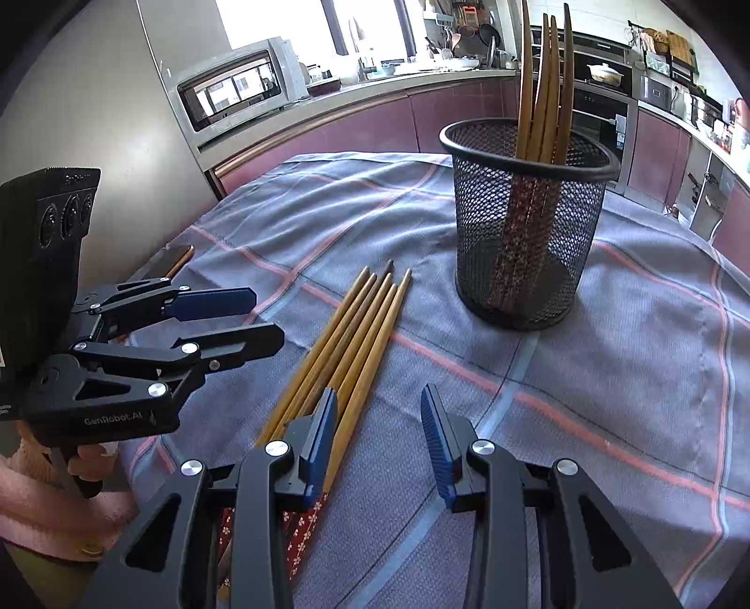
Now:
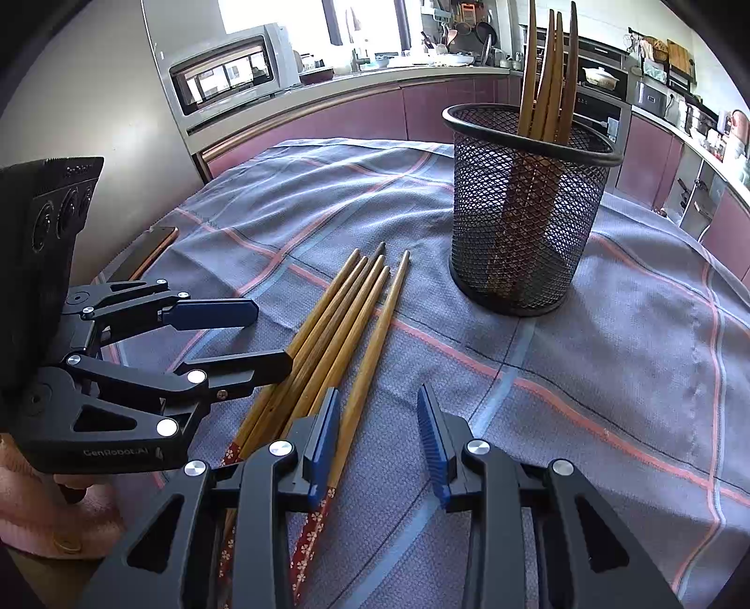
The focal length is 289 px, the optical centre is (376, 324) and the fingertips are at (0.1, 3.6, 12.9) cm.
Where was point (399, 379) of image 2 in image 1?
[405, 395]
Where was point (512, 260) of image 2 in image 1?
[514, 275]
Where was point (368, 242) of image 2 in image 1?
[376, 260]
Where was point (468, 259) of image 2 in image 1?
[472, 275]
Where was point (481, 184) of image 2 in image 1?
[481, 202]
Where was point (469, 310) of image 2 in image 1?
[474, 326]
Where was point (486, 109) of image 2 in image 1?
[484, 124]
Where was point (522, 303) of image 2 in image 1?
[525, 318]
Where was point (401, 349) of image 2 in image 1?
[407, 366]
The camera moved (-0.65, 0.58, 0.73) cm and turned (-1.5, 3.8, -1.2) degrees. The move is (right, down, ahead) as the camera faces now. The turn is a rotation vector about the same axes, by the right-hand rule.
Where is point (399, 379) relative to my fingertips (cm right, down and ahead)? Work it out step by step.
In image 1: (405, 395)
Lens distortion: small
Corrected for the turn = (405, 395) rotated by (1.5, -3.8, 1.2) degrees = (384, 387)
Shift in x = 384 - 399 = -15 px
Pixels from centre = 384 - 376 = 8 px
Depth = (focal length * move right - pixels from centre * move ahead) / shift = (289 * (-0.65) - 8 * 0.73) / (-15) = (-187.85 - 5.84) / (-15) = -193.69 / (-15) = 12.9 cm
Right of the camera = (x - centre x) * depth / focal length = (399 - 376) * 12.9 / 289 = 1.0 cm
Down from the camera = (y - centre y) * depth / focal length = (379 - 324) * 12.9 / 289 = 2.5 cm
Offset = (right, down, depth) - fingertips = (1.0, 2.5, 12.9) - (0.1, 3.6, 12.9) = (0.9, -1.1, 0.0) cm
Between the fingers? maybe
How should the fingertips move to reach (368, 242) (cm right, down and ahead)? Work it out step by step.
In image 1: (376, 260)
Lens distortion: too large to triangulate
Estimated depth ~ 20.0 cm
Right of the camera = (x - centre x) * depth / focal length = (368 - 376) * 20.0 / 289 = -0.6 cm
Down from the camera = (y - centre y) * depth / focal length = (242 - 324) * 20.0 / 289 = -5.7 cm
Offset = (right, down, depth) - fingertips = (-0.6, -5.7, 20.0) - (0.1, 3.6, 12.9) = (-0.7, -9.3, 7.1) cm
Between the fingers? no
